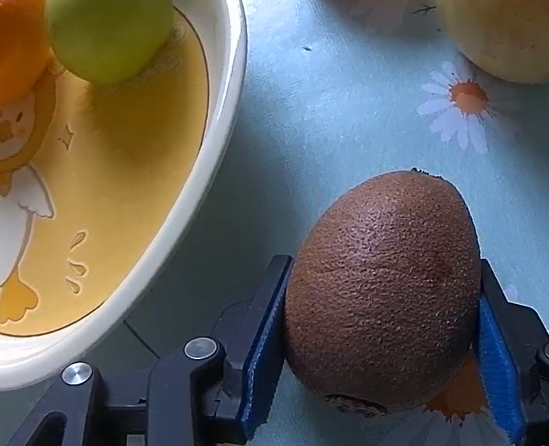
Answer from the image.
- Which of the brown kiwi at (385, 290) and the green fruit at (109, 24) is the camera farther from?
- the green fruit
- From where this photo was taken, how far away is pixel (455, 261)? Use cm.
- 9.4 cm
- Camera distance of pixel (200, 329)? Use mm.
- 137 mm
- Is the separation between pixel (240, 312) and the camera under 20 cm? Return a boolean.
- true
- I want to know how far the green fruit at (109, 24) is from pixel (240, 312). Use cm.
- 10.7 cm
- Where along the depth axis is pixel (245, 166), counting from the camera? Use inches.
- 6.0 in
